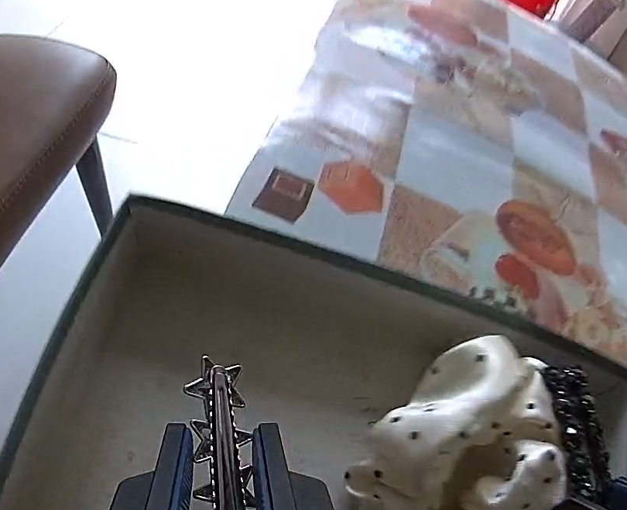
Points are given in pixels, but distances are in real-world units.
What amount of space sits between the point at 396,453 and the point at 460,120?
0.203m

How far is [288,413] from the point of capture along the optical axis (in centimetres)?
15.0

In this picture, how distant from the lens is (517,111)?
284mm

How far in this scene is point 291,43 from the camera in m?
1.213

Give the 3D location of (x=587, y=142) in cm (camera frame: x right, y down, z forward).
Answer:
(19.7, -8.4, 29.3)

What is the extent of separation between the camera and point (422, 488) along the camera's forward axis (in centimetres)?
11.8

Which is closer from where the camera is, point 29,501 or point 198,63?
point 29,501

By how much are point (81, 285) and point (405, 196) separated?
149 mm

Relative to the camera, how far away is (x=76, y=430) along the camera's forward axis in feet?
0.421

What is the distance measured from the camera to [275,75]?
1.125 metres

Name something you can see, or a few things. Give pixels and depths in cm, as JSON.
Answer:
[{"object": "scrunchie", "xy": [459, 446], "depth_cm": 12.0}, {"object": "silver star hair clip", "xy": [223, 453], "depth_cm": 11.2}, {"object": "grey tray", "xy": [157, 283], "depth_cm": 15.9}]

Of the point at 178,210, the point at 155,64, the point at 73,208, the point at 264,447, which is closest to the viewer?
the point at 264,447

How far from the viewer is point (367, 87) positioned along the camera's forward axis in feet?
0.838

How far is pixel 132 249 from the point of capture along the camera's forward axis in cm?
14.8

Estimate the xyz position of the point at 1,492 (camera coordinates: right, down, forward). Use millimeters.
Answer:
(-78, 60, 92)

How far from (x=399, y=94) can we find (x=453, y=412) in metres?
0.192

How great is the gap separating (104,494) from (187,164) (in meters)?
0.864

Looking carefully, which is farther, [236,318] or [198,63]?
[198,63]
